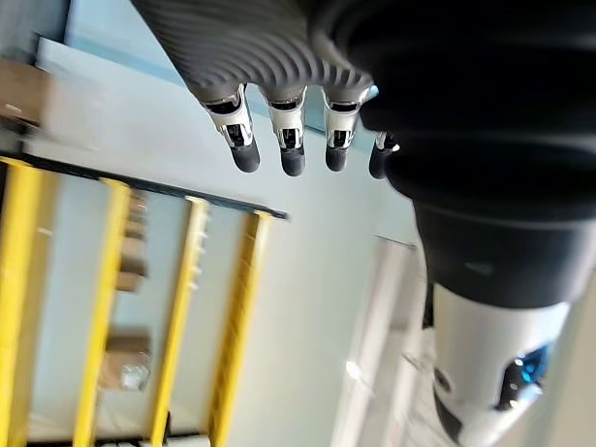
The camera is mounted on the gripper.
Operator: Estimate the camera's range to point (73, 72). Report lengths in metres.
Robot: 1.380 metres.
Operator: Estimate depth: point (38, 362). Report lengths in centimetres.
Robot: 143.0 centimetres.
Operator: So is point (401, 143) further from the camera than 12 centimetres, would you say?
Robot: Nope.
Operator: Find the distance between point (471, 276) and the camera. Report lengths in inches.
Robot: 2.5 inches.
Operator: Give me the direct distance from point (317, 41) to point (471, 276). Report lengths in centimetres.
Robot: 6.1 centimetres.
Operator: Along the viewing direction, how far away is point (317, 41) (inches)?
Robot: 2.8 inches.
